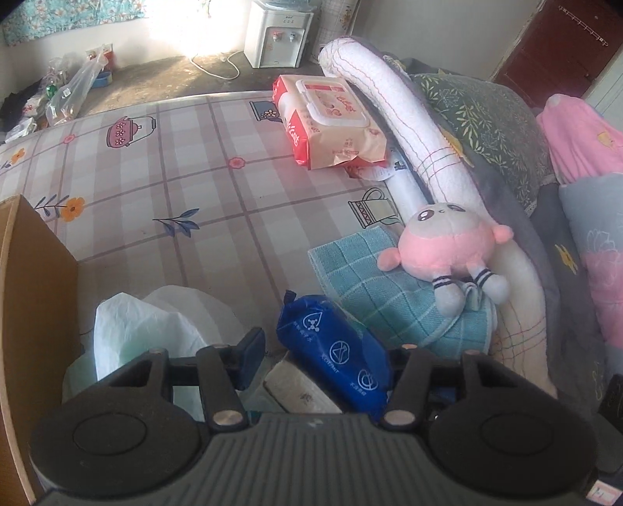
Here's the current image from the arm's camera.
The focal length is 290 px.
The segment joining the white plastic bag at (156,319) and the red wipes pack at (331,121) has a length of 28.0 cm.
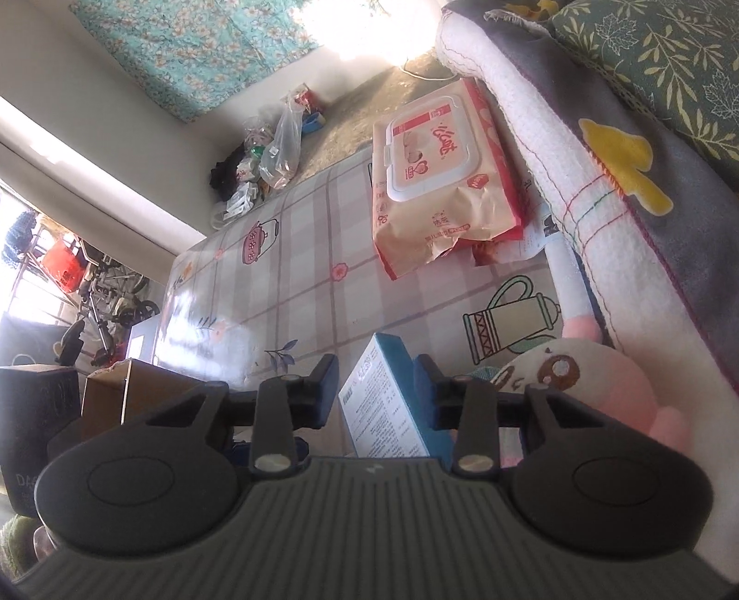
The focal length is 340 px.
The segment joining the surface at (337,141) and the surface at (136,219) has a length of 122.9 cm.
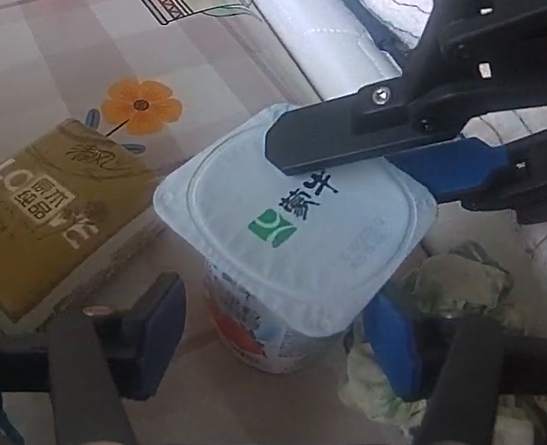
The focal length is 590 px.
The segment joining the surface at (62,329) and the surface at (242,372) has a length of 9.8 cm.
